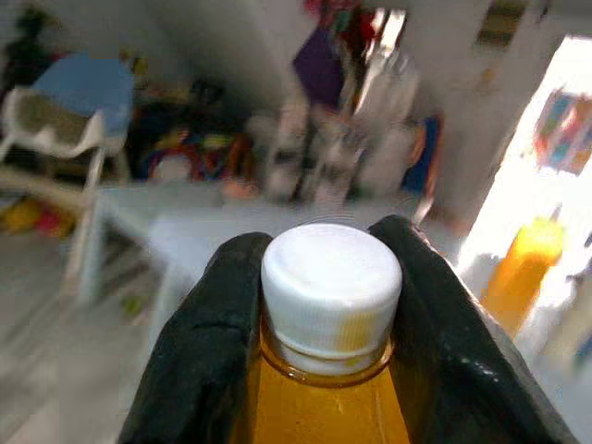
ribbed white screw cap pixel = (332, 288)
pixel (289, 338) distance from lens (cm) = 6.8
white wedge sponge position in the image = No white wedge sponge in this image
